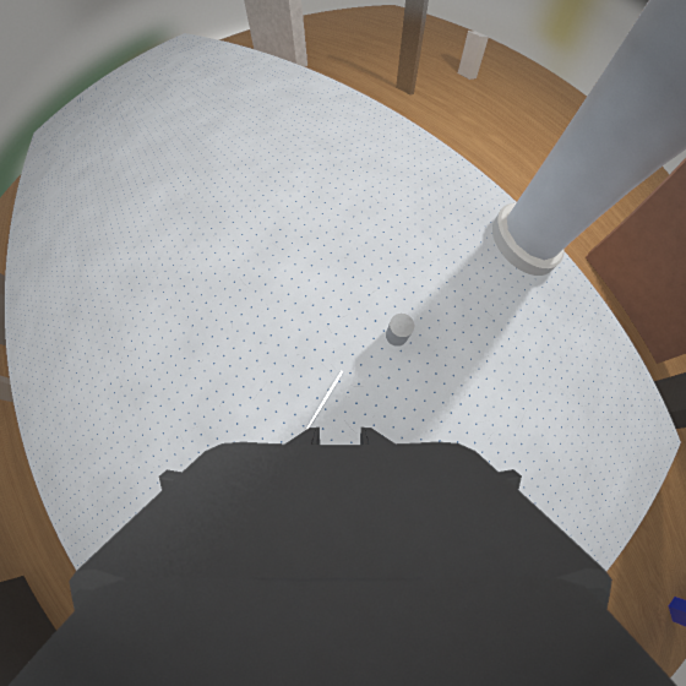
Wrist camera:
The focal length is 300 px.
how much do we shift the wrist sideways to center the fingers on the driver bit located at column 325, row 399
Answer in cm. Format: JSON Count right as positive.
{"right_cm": -1.2}
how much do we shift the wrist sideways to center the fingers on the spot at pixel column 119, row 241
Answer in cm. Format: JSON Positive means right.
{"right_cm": -28.7}
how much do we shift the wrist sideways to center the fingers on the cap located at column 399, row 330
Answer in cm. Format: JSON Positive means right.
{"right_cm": 4.7}
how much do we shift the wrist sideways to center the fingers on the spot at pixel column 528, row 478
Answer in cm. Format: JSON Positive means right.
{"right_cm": 17.3}
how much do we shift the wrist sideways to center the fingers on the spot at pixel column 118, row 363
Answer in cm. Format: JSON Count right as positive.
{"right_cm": -23.5}
